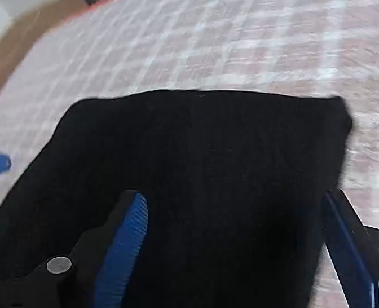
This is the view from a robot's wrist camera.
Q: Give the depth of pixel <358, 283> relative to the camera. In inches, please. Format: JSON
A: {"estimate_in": 2.9}
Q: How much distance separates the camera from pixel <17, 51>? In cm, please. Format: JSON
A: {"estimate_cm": 182.5}
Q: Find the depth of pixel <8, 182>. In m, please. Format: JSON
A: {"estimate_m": 0.390}
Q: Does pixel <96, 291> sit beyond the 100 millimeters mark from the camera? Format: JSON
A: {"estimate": false}
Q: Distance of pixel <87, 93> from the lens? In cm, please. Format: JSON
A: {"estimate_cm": 37.8}
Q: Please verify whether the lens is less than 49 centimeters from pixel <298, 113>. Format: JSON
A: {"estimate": true}
